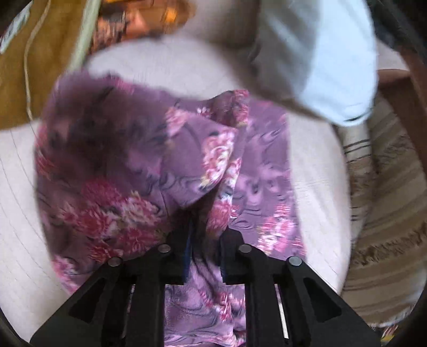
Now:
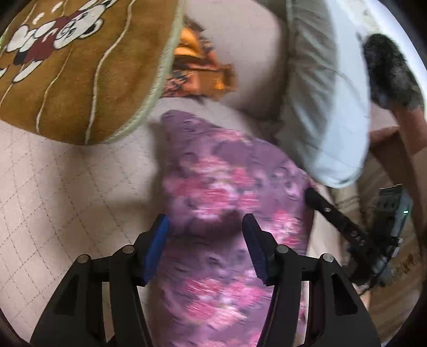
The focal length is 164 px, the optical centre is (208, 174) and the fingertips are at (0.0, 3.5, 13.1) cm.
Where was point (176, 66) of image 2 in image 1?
[111, 10]
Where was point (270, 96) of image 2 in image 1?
[244, 19]
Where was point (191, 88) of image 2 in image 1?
[136, 29]
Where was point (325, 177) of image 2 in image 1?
[327, 112]
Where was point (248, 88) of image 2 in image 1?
[213, 11]
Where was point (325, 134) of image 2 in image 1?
[317, 52]
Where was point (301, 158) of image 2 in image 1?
[290, 86]
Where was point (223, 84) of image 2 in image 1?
[177, 12]
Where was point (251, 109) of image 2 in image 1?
[225, 37]
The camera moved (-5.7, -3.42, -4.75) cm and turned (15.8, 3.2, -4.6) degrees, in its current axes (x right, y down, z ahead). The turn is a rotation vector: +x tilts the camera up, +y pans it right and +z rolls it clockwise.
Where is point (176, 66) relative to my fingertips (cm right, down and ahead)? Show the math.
Same point in image 1: (111, 10)
Lens distortion: too large to triangulate
Estimated depth ~ 21.5 cm
Right of the camera ~ -5.0 cm
Down from the camera ~ -17.2 cm
From the fingertips = (right, down, depth) - fingertips = (-5.0, -17.2, 21.5) - (0.0, 3.5, 13.1) = (-5.0, -20.7, 8.4) cm
Between the fingers? no
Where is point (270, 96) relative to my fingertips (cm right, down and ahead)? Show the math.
Same point in image 1: (244, 19)
Lens distortion: too large to triangulate
Estimated depth ~ 27.0 cm
Right of the camera ~ 11.9 cm
Down from the camera ~ -14.9 cm
From the fingertips = (right, down, depth) - fingertips = (11.9, -14.9, 27.0) - (0.0, 3.5, 13.1) = (11.9, -18.4, 13.9) cm
Between the fingers? no
